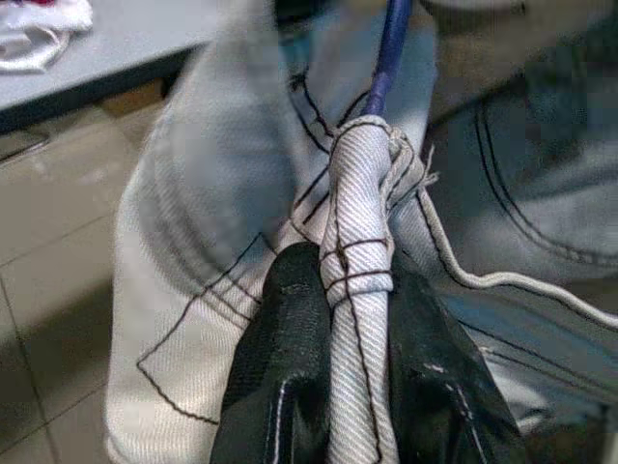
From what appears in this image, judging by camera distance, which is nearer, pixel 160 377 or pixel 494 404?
pixel 494 404

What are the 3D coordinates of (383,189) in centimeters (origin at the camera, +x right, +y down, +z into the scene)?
(1.3, -0.8, 7.5)

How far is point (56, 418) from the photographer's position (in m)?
0.869

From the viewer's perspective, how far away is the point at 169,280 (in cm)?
10.5

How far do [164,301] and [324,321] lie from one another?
0.189 feet

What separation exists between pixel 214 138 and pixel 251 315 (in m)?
0.046

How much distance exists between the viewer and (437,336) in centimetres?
6.1

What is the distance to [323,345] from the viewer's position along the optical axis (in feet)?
0.200

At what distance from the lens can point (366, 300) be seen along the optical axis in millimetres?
66

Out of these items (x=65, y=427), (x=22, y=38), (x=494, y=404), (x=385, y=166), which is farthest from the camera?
(x=65, y=427)

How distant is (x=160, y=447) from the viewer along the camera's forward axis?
9.2 centimetres

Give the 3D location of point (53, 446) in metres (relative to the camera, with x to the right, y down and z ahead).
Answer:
(-0.558, 0.462, 0.840)

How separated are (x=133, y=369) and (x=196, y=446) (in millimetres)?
28

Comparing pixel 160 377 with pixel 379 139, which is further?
pixel 160 377

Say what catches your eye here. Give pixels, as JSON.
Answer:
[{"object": "blue hanger wire", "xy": [388, 58]}]

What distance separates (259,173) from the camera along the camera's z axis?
10.3 centimetres

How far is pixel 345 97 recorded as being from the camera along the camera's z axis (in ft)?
0.332

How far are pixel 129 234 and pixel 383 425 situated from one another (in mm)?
83
